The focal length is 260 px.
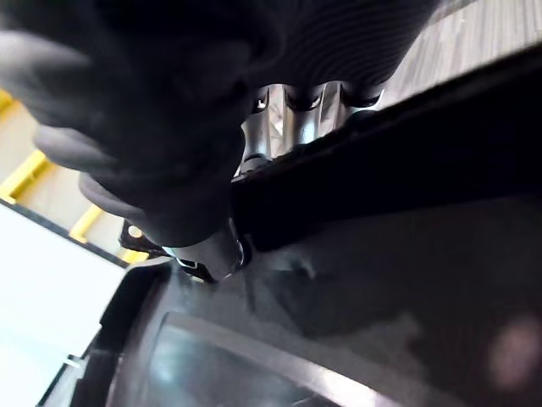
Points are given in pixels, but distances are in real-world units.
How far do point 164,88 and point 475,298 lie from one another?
0.271 ft

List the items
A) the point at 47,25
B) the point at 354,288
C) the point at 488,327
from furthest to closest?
the point at 354,288, the point at 488,327, the point at 47,25

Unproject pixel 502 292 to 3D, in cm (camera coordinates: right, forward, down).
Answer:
(5.7, 6.1, 1.9)

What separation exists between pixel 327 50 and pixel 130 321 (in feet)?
0.503

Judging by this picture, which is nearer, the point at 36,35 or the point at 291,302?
the point at 36,35

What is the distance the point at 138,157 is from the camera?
0.047 metres

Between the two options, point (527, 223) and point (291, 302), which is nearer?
point (527, 223)

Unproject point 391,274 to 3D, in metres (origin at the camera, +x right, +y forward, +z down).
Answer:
(0.037, 0.076, 0.018)

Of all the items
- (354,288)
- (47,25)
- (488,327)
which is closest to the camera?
(47,25)

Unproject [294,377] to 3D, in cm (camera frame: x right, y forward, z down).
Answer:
(0.9, 8.0, 5.1)

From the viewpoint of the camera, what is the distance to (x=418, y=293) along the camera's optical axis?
71mm

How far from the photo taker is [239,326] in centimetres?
10.1

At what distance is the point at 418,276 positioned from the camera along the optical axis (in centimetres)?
7.2

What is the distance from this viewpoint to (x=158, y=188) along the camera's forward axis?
5.5 cm

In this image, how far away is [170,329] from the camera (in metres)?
0.120

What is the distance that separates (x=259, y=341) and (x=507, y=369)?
68 millimetres

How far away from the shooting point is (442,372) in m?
0.062

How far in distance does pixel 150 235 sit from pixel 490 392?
98 mm

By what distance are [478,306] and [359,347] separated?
32 millimetres

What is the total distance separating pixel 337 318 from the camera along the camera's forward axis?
0.081m

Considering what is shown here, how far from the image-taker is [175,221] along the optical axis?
6.6 cm

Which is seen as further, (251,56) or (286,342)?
(286,342)
